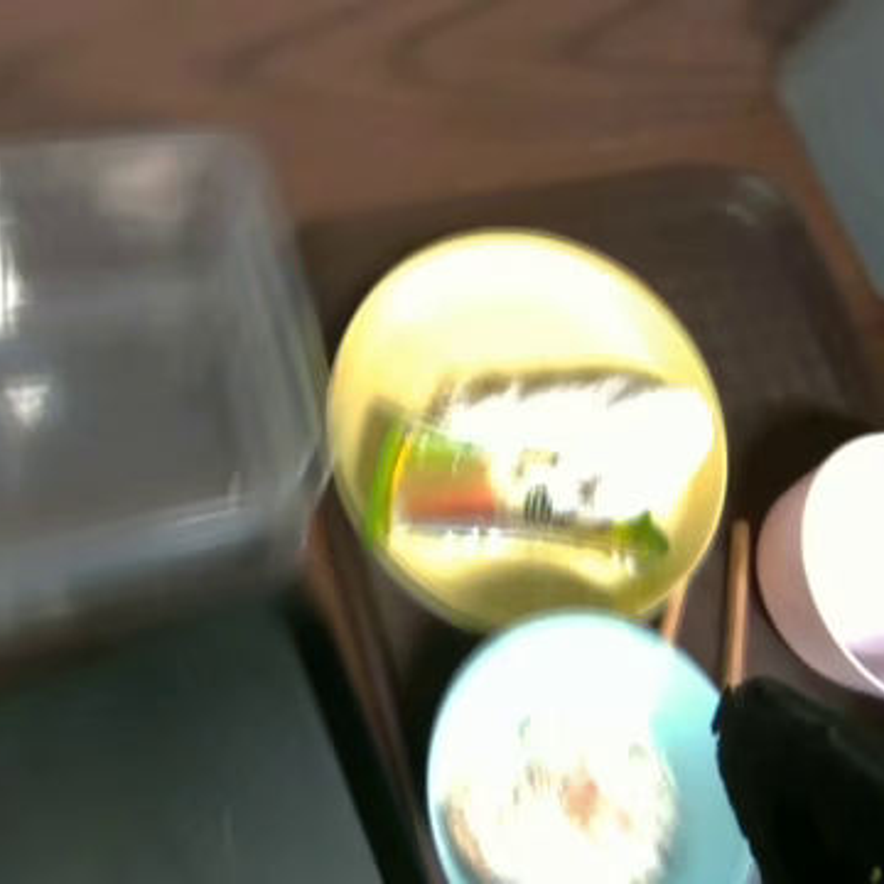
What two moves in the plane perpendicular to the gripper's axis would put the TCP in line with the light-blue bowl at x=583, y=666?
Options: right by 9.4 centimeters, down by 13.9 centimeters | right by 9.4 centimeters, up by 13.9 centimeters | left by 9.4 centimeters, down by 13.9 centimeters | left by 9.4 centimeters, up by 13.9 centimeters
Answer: right by 9.4 centimeters, down by 13.9 centimeters
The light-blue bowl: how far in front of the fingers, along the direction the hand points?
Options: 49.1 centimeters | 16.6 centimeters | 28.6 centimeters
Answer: 16.6 centimeters
